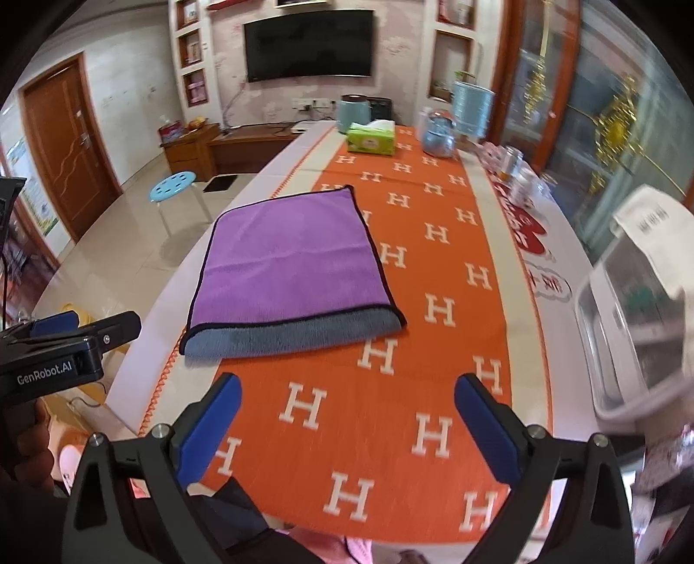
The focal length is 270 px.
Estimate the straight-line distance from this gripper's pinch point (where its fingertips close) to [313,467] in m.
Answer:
0.181

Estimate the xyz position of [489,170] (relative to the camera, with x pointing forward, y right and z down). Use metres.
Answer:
(0.685, 0.449, -0.407)

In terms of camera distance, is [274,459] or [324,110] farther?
[324,110]

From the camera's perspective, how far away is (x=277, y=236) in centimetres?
44.1

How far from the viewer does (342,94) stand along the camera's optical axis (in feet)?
5.783

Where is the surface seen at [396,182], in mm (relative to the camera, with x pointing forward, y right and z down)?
(578, 113, -274)

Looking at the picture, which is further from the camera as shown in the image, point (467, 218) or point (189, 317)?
point (467, 218)

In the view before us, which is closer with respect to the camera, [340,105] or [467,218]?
[467,218]

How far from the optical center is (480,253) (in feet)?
1.444

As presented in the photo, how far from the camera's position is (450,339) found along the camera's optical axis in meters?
0.333

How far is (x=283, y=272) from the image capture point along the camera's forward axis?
0.390 metres

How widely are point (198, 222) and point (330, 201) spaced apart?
5.440 ft

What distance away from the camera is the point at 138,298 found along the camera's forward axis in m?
1.285

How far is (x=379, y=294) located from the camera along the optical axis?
0.371m

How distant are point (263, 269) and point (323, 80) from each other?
2.203 metres

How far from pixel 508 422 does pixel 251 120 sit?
111.14 inches

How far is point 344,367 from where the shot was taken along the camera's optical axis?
1.013ft

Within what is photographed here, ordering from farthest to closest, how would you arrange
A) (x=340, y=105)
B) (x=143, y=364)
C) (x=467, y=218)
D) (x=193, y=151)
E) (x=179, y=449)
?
(x=193, y=151)
(x=340, y=105)
(x=467, y=218)
(x=143, y=364)
(x=179, y=449)

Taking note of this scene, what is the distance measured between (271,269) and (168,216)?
2.055 m

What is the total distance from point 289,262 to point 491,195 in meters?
0.541

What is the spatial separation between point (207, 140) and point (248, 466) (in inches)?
102.13

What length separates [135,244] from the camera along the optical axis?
1.590 metres

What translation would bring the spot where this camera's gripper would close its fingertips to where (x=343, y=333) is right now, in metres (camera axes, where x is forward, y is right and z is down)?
(0.195, -0.007, 0.006)

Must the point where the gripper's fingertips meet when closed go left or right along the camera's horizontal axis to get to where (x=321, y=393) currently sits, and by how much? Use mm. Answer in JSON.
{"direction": "left", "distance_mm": 32}

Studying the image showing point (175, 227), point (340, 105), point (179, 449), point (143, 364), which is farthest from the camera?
point (175, 227)

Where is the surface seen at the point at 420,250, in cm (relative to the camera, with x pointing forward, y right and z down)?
(43.4, 12.2, -8.1)

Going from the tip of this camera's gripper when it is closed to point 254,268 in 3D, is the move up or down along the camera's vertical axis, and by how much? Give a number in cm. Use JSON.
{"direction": "up", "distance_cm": 8.3}
